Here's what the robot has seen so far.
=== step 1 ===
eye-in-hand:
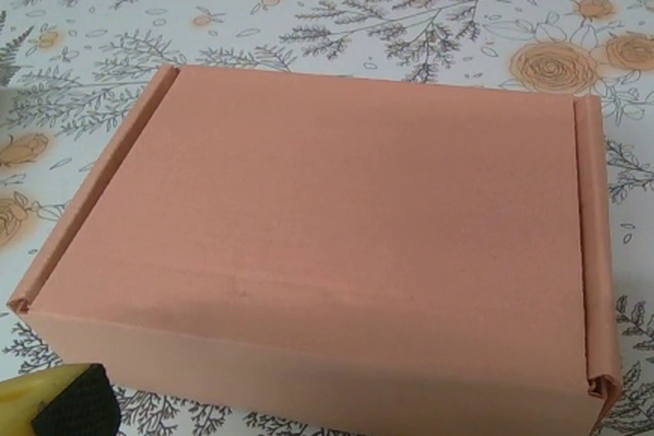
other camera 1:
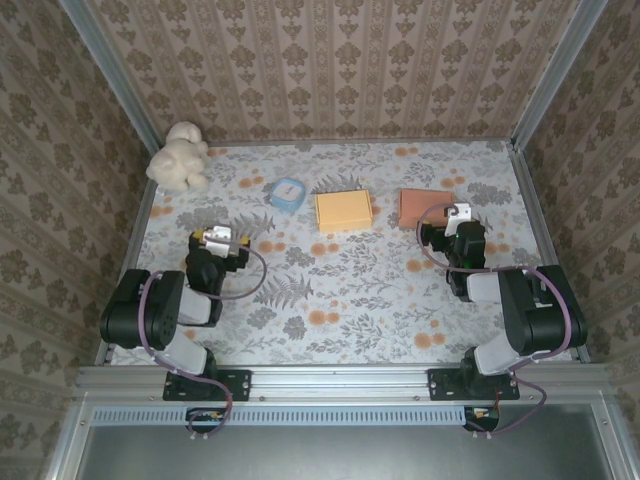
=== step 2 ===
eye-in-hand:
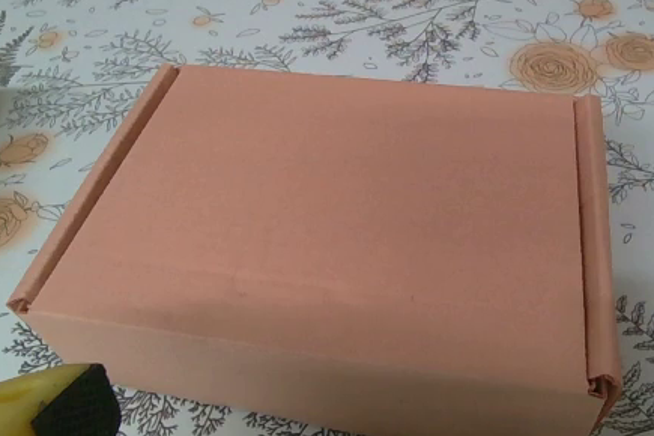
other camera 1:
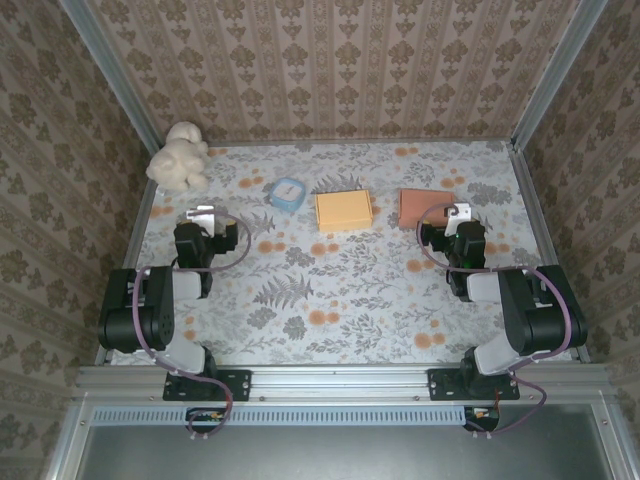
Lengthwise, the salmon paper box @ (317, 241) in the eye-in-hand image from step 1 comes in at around 0.153 m.
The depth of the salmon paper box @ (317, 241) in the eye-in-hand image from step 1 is 0.159 m.
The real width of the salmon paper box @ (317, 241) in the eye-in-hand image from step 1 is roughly 0.109 m.
